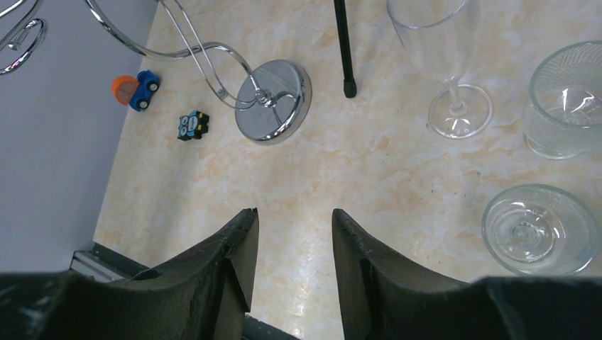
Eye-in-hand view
(1) Which object lies further away from the lens, the spot at pixel (392, 240) or the tall flute @ (443, 42)? Reply in plain English.
Solution: Of the spot at pixel (392, 240) and the tall flute @ (443, 42), the more distant from the viewpoint is the spot at pixel (392, 240).
(2) The spot at pixel (89, 130) or the small black toy @ (192, 125), which one's closer? Reply in plain English.
Solution: Between the small black toy @ (192, 125) and the spot at pixel (89, 130), the lens is nearest to the small black toy @ (192, 125).
(3) I want to know how far the spot at pixel (333, 49) is from the camera. Reply in plain English.
Solution: Judging by eye, the spot at pixel (333, 49) is 482mm from the camera.
(4) I want to know how far the ribbed tumbler @ (568, 106) is from the camera. Reply in plain English.
Solution: The camera is separated from the ribbed tumbler @ (568, 106) by 263mm.
(5) Distance between the tall flute @ (443, 42) and the spot at pixel (459, 86) please
Reply in plain English.
Solution: The estimated distance from the spot at pixel (459, 86) to the tall flute @ (443, 42) is 198mm.
